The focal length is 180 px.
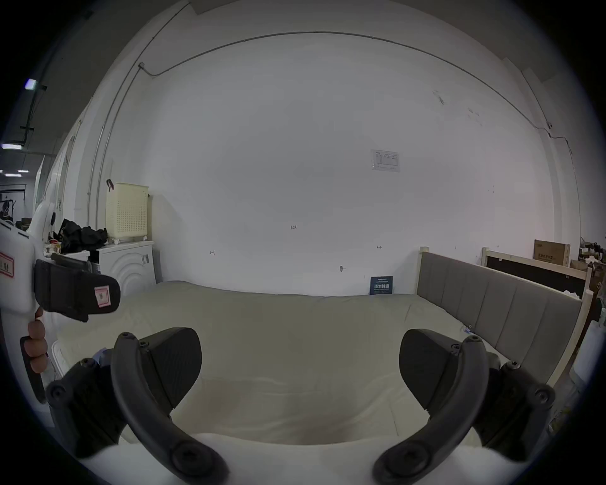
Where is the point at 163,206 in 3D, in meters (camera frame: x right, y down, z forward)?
(-1.236, -0.318, 1.263)

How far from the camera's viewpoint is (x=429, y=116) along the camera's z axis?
106.6 cm

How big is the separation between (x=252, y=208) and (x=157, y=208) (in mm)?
983

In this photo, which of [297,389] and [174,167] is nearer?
[297,389]

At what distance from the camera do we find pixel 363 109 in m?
1.11

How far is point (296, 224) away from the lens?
1.21 metres

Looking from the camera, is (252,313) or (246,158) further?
(246,158)

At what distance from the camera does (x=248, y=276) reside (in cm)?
125.9

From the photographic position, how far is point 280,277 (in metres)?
1.25

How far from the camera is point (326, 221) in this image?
1.20 meters

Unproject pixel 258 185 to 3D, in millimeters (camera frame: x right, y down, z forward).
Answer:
(-313, -407, 1204)

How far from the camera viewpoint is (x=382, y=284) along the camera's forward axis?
1209 millimetres

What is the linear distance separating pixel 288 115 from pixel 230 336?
1.46m

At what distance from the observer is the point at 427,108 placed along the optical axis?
1.06 m

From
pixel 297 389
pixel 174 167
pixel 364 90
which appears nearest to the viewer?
pixel 297 389

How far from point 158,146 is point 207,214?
100.0cm

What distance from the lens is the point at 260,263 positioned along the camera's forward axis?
1.25 metres

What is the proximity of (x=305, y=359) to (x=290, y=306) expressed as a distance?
47.1 centimetres

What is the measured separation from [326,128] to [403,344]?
4.577 feet

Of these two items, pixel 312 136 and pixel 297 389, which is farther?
pixel 312 136

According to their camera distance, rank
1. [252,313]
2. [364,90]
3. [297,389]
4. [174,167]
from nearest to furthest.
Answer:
[297,389]
[252,313]
[364,90]
[174,167]

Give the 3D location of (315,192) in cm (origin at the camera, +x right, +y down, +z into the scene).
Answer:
(8.4, -34.3, 119.0)

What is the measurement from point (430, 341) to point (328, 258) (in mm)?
1169
